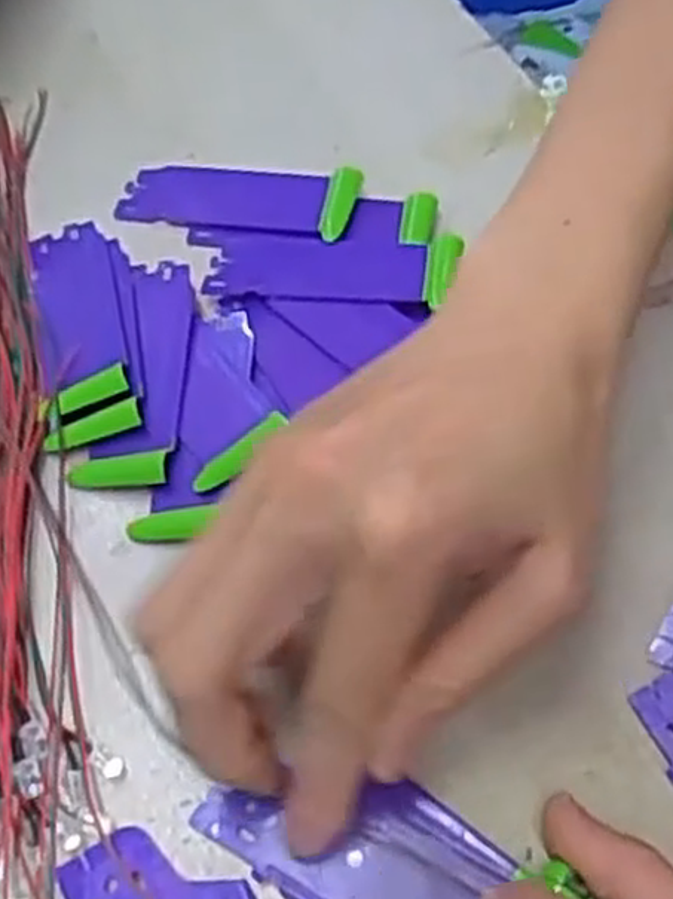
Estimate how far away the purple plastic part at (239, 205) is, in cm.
36.0
